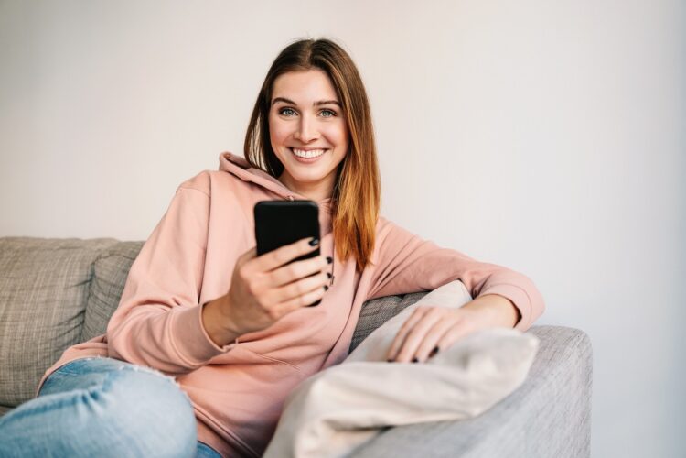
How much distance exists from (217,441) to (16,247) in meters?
1.14

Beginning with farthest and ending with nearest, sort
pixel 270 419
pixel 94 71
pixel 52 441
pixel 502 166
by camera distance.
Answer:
pixel 94 71 → pixel 502 166 → pixel 270 419 → pixel 52 441

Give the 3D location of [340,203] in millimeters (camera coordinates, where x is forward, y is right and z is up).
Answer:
(1354, -5, 53)

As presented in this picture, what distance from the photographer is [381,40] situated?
1741 millimetres

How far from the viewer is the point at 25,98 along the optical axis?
2.45 meters

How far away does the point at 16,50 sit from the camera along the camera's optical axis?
2473mm

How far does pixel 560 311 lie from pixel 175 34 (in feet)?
4.84

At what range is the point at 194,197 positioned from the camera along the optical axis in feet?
4.13

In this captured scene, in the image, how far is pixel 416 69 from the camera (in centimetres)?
169

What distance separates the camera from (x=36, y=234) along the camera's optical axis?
246cm

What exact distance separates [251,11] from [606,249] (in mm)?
1234

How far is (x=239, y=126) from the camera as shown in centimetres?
202

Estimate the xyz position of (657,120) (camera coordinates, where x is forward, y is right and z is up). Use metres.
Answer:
(1.38, 0.67, 0.23)

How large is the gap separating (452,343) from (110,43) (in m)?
1.86

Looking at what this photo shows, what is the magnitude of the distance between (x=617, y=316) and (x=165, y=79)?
155 centimetres

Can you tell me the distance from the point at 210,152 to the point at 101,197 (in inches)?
20.3

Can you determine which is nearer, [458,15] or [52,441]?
[52,441]

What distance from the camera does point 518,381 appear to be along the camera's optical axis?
784 mm

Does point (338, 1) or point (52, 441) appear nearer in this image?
point (52, 441)

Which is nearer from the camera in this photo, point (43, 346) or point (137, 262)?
point (137, 262)

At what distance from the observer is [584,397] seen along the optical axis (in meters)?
1.23

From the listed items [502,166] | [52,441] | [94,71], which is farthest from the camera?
[94,71]

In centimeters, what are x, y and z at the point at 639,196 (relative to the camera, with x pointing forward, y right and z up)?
(140, 64, 7)
